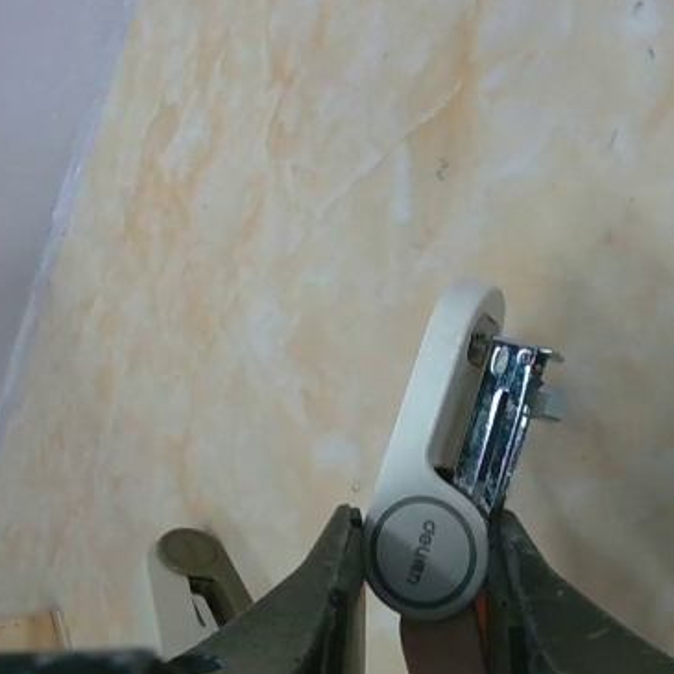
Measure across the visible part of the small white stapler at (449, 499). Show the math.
Real span ≈ 5.5 cm
Endpoints: (410, 618), (504, 338)
Span in pixels = √((504 − 410)² + (618 − 338)²) = 295 px
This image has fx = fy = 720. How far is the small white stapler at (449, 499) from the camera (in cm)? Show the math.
Depth = focal length × real span ÷ span in pixels = 720 × 5.5 ÷ 295 = 13.4 cm
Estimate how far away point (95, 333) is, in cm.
40.2
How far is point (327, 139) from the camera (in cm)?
24.9
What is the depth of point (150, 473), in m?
0.347
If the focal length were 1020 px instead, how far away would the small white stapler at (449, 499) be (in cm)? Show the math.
Depth = focal length × real span ÷ span in pixels = 1020 × 5.5 ÷ 295 = 19.0 cm
